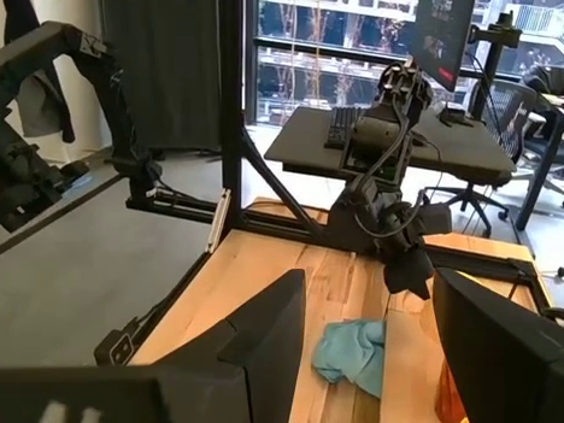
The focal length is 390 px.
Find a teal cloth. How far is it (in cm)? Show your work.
Pixel: (347, 356)
Edge pixels: (312, 356), (382, 359)
Size in pixels = sqrt((382 - 312)^2 + (359 - 356)^2) = 70 px
True size ≈ 11.5 cm
Depth = focal length * true size / size in pixels = 390 * 11.5 / 70 = 64.1 cm
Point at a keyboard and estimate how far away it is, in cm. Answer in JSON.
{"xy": [342, 113], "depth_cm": 164.2}
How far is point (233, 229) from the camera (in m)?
0.977
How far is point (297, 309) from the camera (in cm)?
9.0
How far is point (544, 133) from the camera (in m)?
3.379
